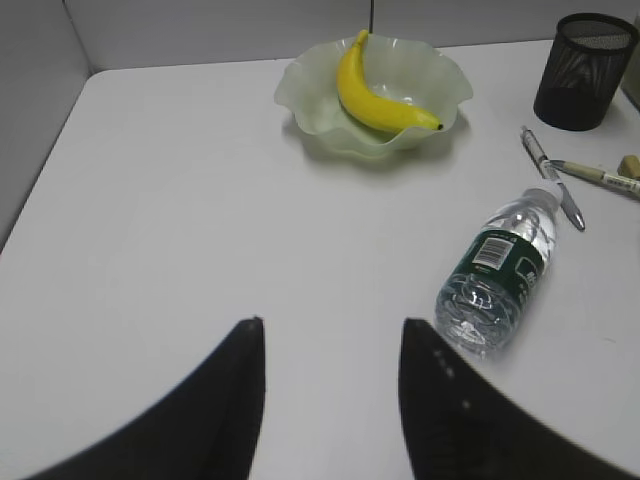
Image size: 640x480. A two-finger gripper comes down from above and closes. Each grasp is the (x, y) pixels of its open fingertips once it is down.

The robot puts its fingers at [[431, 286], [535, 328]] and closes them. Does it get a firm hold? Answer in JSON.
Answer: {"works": false, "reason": "off_balance"}

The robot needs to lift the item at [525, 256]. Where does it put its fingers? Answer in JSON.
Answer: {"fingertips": [[470, 227], [562, 267]]}

